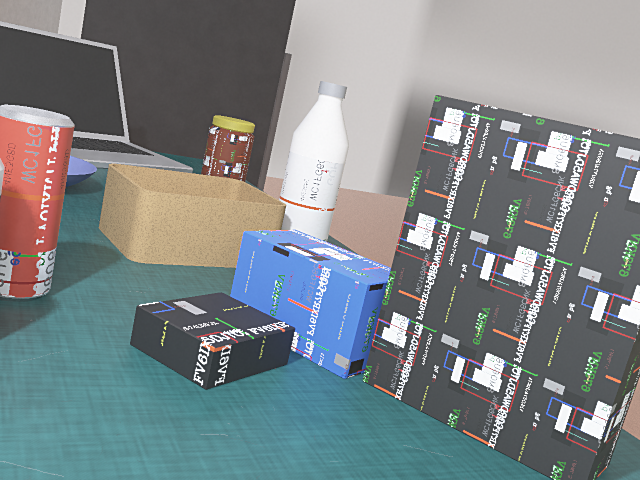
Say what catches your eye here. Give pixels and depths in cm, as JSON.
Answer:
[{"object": "jar", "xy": [228, 148], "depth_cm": 109.7}, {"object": "bottle", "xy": [316, 165], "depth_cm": 75.1}]

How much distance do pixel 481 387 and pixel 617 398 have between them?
81 millimetres

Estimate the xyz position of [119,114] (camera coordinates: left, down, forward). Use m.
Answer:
(0.377, -0.236, 1.328)

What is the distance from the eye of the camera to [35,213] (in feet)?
1.611

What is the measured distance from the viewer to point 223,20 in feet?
6.856

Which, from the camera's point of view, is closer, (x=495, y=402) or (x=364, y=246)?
(x=495, y=402)

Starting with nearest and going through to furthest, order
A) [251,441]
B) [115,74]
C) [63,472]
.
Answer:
[63,472] < [251,441] < [115,74]

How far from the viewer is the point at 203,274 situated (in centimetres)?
67.0

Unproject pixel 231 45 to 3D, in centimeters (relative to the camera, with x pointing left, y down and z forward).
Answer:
(26.6, -58.4, 212.1)

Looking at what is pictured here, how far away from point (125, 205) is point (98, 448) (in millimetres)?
363

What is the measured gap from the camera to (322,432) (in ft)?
1.376

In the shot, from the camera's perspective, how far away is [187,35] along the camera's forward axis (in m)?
2.059

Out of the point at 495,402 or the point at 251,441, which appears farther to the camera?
the point at 495,402

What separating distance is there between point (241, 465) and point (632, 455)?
0.285m

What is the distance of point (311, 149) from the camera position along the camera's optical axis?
74.9 cm

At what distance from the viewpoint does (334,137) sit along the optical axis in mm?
751

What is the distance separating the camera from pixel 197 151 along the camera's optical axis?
2.172 m

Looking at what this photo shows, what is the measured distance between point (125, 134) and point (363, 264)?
0.910 m
